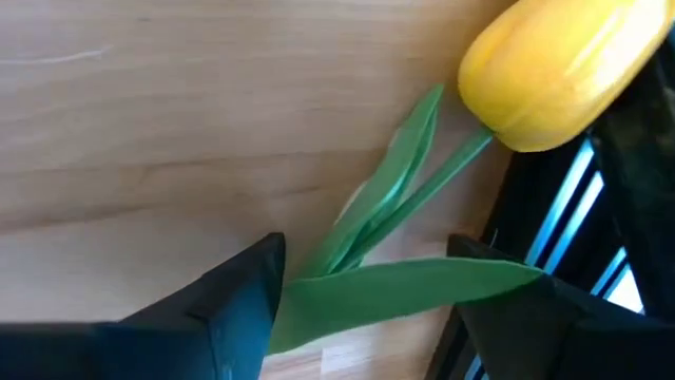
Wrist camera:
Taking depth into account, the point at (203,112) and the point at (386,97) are 2 inches apart.
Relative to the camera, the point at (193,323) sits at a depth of 2 inches.
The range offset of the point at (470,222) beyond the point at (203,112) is 2 inches.
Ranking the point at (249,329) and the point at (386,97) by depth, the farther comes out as the point at (386,97).
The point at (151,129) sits 4 inches from the camera.
